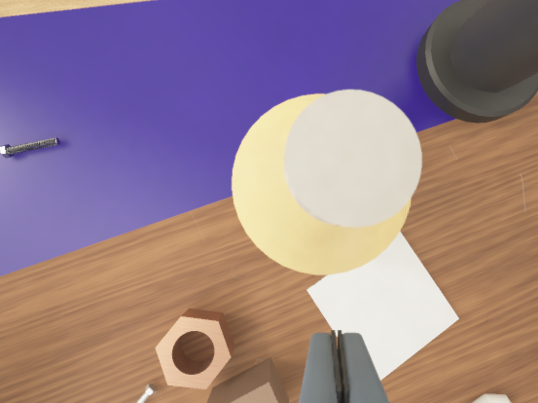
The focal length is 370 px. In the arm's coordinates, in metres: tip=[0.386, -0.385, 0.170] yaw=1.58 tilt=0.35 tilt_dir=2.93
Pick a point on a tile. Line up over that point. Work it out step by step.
Tile: pixel (386, 305)
Going straight down, the gripper lands at: (309, 286)
Gap right in the picture ≈ 0.052 m
Gap up in the picture ≈ -0.012 m
Picture right, in the arm's axes = (cos(yaw), sin(yaw)) = (cos(1.58), sin(1.58)) = (-0.009, 1.000)
Picture up, in the arm's axes = (-sin(yaw), cos(yaw)) = (-1.000, -0.009)
Move = gap right × picture right + gap up × picture up = 0.052 × (-0.009, 1.000) + (-0.012) × (-1.000, -0.009) = (0.012, 0.052) m
Target = tip + move = (0.386, -0.385) + (0.012, 0.052) = (0.398, -0.333) m
Distance to move = √(0.012² + 0.052²) = 0.053 m
Lined up already (within 0.02 m)? 0.053 ≥ 0.02, so no
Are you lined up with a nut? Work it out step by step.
Nut: pixel (186, 366)
Going straight down, the gripper lands at: (309, 286)
Gap right in the picture ≈ -0.076 m
Gap up in the picture ≈ -0.043 m
Picture right, in the arm's axes = (cos(yaw), sin(yaw)) = (cos(1.58), sin(1.58)) = (-0.009, 1.000)
Picture up, in the arm's axes = (-sin(yaw), cos(yaw)) = (-1.000, -0.009)
Move = gap right × picture right + gap up × picture up = -0.076 × (-0.009, 1.000) + (-0.043) × (-1.000, -0.009) = (0.044, -0.076) m
Target = tip + move = (0.386, -0.385) + (0.044, -0.076) = (0.430, -0.461) m
Distance to move = √(0.044² + (-0.076)²) = 0.088 m
Lined up (within 0.02 m)? 0.088 ≥ 0.02, so no
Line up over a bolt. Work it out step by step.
Bolt: pixel (25, 147)
Going straight down, the gripper lands at: (309, 286)
Gap right in the picture ≈ -0.185 m
Gap up in the picture ≈ 0.092 m
Picture right, in the arm's axes = (cos(yaw), sin(yaw)) = (cos(1.58), sin(1.58)) = (-0.009, 1.000)
Picture up, in the arm's axes = (-sin(yaw), cos(yaw)) = (-1.000, -0.009)
Move = gap right × picture right + gap up × picture up = -0.185 × (-0.009, 1.000) + 0.092 × (-1.000, -0.009) = (-0.090, -0.186) m
Target = tip + move = (0.386, -0.385) + (-0.090, -0.186) = (0.296, -0.571) m
Distance to move = √((-0.090)² + (-0.186)²) = 0.207 m
Lined up already (within 0.02 m)? 0.207 ≥ 0.02, so no
